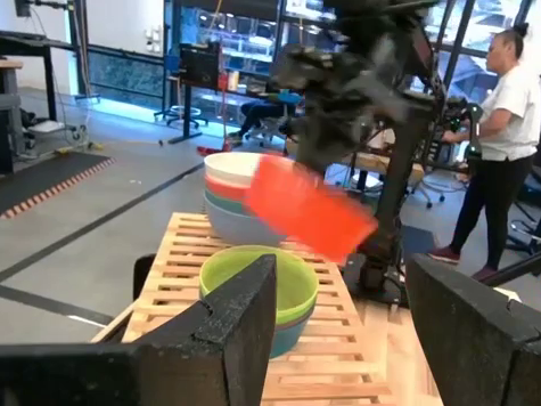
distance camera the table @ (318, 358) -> Depth: 0.38m.
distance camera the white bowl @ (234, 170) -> Depth: 0.52m.
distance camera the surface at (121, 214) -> Depth: 2.86m.
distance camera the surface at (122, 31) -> Depth: 5.21m.
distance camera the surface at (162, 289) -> Depth: 0.47m.
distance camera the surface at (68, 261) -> Depth: 2.24m.
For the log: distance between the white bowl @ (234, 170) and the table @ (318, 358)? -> approx 0.27m
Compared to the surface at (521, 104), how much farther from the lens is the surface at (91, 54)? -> The surface at (91, 54) sits 3.42m further back.
